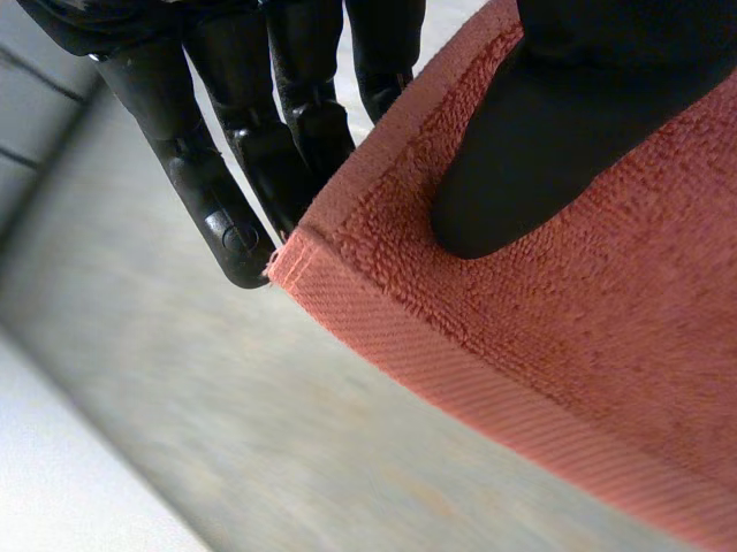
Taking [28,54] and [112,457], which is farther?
[28,54]

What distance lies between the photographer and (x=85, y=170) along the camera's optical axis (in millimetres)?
1145

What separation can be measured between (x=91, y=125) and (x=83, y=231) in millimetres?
354

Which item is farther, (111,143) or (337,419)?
(111,143)

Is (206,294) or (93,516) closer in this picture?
(93,516)

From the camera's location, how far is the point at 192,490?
677 mm

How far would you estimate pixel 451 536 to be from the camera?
0.506 meters

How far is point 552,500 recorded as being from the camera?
0.475 metres

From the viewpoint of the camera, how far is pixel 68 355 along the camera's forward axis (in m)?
0.920

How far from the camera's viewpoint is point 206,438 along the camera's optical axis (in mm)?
699

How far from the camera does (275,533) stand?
59.8 centimetres

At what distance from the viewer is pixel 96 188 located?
42.95 inches

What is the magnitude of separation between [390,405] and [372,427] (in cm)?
3.7

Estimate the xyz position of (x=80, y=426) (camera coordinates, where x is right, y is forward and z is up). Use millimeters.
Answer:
(-504, 779, -255)

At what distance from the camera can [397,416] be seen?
22.80 inches

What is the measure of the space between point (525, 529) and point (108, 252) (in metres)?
0.949

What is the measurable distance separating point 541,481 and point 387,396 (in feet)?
0.678

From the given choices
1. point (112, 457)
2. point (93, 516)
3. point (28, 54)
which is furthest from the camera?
point (28, 54)

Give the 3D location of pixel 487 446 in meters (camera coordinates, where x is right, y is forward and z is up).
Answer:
(0.137, 0.522, -0.194)

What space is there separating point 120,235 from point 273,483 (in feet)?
2.188

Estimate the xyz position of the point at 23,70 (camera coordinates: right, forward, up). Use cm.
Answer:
(-82.1, 106.4, 49.7)

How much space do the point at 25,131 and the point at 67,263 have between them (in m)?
0.370

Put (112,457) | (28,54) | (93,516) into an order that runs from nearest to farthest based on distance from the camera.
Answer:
(93,516) < (112,457) < (28,54)
